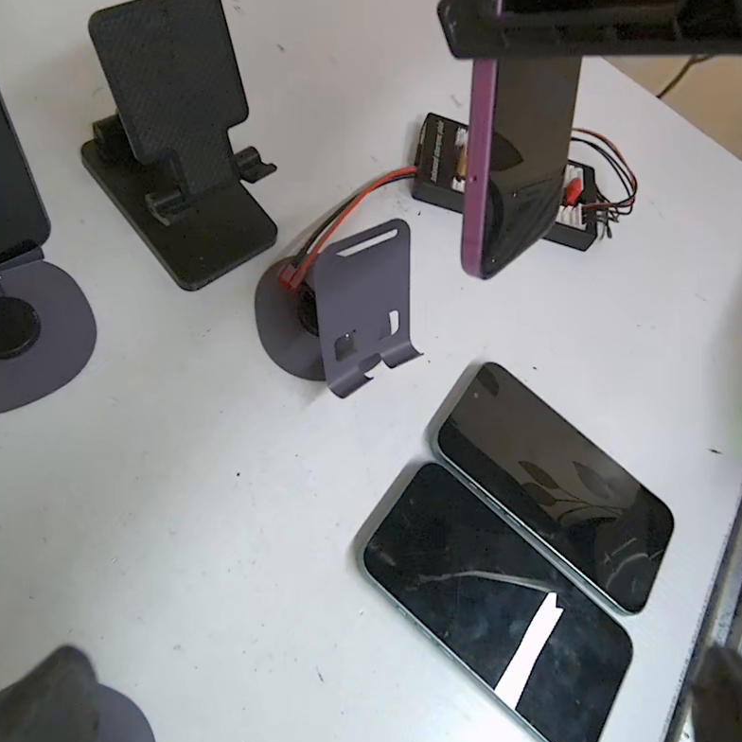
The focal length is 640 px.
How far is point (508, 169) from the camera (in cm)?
21.2
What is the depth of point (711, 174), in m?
0.560
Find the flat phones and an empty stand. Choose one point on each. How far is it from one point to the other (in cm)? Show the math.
Flat phones: pixel (464, 591), depth: about 32.9 cm
Empty stand: pixel (364, 307), depth: about 33.5 cm
Gap across the image: about 14.7 cm
Depth gap = 33.5 - 32.9 = 0.6 cm
Straight-line distance = sqrt(gap across the image^2 + depth gap^2) = sqrt(14.7^2 + 0.6^2) = 14.7 cm
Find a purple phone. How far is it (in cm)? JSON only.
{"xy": [521, 179], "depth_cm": 21.9}
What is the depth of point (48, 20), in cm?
43.6
